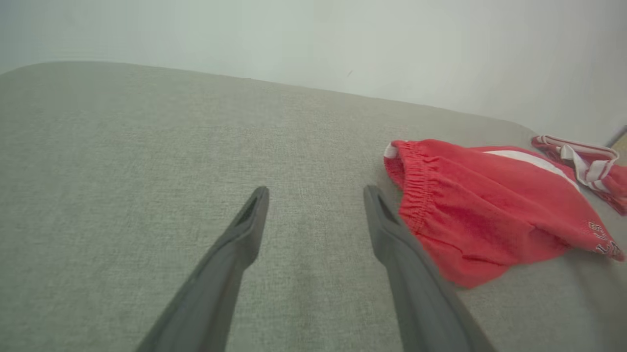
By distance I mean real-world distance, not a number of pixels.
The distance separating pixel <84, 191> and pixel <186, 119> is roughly 4.8in.
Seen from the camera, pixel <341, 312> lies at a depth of 6.3in.
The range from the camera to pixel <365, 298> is 6.6in.
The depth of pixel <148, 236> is 6.3in.
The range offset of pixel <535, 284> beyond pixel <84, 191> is 1.7in.
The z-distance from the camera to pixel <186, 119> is 10.1in.
